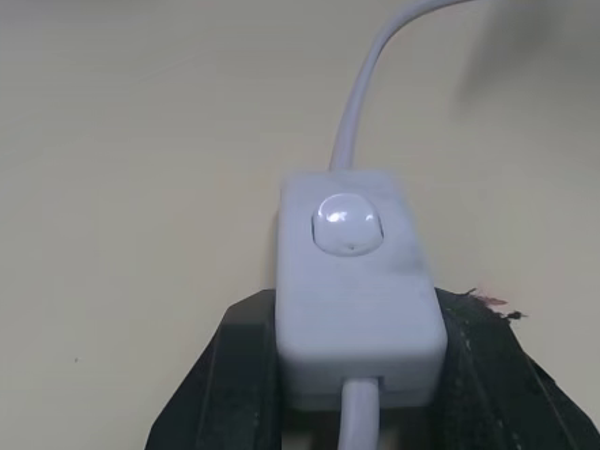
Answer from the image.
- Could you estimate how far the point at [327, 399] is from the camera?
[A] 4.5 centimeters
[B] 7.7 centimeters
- B
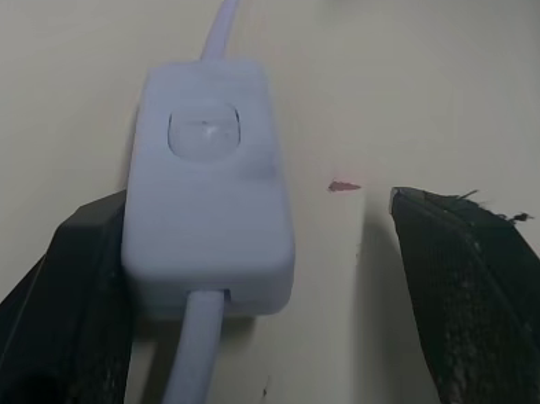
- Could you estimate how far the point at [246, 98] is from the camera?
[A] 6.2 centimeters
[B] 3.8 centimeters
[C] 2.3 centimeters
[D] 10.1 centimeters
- D
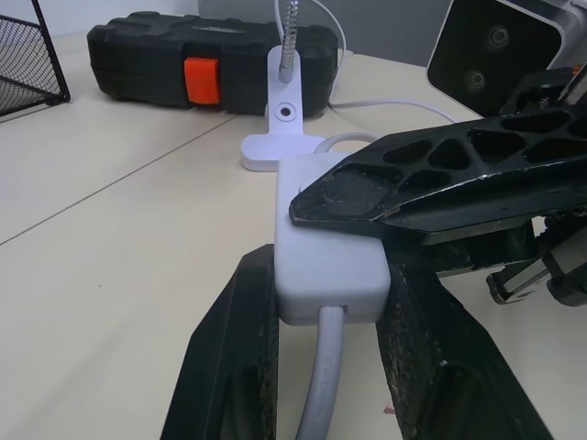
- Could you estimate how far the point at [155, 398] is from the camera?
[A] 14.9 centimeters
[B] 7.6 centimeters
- A
